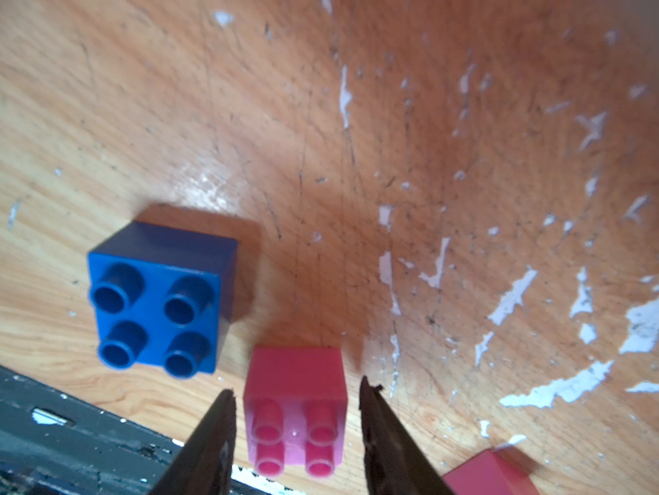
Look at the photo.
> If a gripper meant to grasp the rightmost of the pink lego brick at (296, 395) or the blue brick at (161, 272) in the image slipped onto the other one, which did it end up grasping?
the blue brick
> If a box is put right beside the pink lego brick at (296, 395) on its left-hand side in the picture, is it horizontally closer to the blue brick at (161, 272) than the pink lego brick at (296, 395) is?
yes
